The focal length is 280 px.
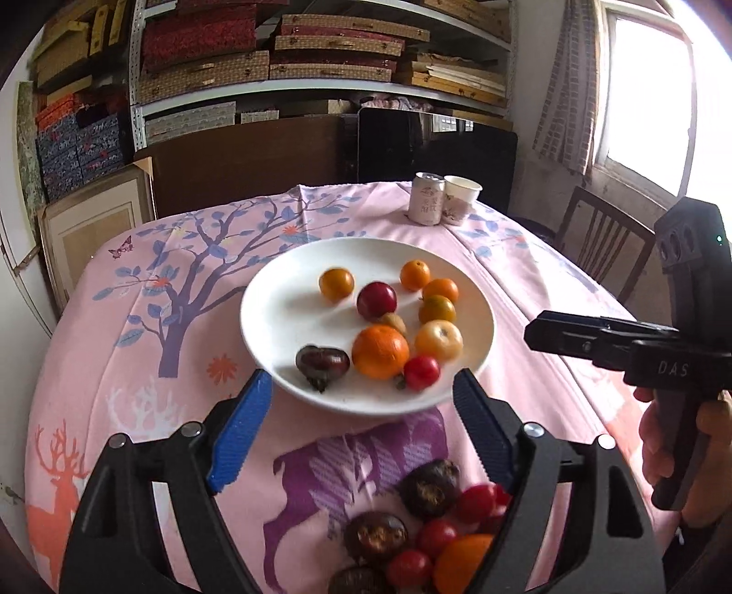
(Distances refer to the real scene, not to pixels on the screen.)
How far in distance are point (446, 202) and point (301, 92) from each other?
1.00 metres

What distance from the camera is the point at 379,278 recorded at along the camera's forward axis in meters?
0.36

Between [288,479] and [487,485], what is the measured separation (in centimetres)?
14.3

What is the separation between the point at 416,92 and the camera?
3.480 feet

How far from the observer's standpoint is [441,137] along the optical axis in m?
1.12

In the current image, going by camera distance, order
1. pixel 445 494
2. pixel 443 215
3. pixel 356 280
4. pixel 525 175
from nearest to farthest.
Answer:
1. pixel 445 494
2. pixel 356 280
3. pixel 443 215
4. pixel 525 175

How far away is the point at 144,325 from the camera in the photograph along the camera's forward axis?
0.874 feet

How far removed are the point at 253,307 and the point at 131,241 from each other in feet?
1.33

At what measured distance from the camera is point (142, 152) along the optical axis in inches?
29.39

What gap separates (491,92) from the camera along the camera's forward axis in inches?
43.72

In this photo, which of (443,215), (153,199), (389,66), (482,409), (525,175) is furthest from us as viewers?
(525,175)

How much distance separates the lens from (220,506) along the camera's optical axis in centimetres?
14.4

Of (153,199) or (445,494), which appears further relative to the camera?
(153,199)

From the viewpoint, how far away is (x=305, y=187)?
24.47 inches

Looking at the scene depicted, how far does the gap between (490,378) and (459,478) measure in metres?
0.12

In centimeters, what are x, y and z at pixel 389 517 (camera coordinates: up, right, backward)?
(-13.9, 1.8, -14.1)

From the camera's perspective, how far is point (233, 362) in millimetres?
247

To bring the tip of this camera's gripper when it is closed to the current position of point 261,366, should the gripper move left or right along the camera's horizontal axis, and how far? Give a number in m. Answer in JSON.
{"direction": "left", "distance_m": 0.077}

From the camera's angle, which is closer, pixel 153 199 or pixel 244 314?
pixel 244 314

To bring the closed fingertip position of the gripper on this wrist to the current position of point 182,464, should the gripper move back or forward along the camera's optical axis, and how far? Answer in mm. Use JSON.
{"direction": "back", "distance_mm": 76}

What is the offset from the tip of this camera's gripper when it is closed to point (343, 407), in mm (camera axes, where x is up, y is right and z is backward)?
(-39, -13, -53)

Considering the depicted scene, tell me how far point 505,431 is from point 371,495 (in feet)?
0.47

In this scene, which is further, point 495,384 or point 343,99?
point 343,99

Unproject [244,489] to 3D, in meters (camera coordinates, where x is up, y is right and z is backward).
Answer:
(-0.139, -0.087, -0.160)

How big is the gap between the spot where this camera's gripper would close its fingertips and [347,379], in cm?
10.8

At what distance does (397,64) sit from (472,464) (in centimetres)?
155.6

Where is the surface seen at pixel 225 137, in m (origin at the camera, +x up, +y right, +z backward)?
(0.649, -0.540, -0.883)
